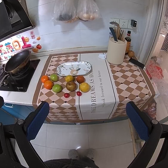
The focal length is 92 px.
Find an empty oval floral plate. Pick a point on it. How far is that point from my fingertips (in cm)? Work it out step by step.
Where the fingertips would meet: at (88, 101), depth ~ 12.9 cm
Empty oval floral plate: at (73, 68), depth ~ 74.2 cm
Forward = object depth - fingertip depth = 74.2 - 12.9 = 61.3 cm
Right of the fingertips ~ -11.2 cm
Down from the fingertips ~ -9.6 cm
Total distance = sqrt(forward**2 + right**2 + down**2) = sqrt(61.3**2 + (-11.2)**2 + (-9.6)**2) = 63.0 cm
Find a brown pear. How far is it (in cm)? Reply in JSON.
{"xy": [70, 85], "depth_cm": 56.9}
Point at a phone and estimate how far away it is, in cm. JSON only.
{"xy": [136, 63], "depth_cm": 76.6}
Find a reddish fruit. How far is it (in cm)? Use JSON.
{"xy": [80, 79], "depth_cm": 62.0}
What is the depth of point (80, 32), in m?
0.774
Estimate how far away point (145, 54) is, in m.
0.783
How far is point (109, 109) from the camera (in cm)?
60.1
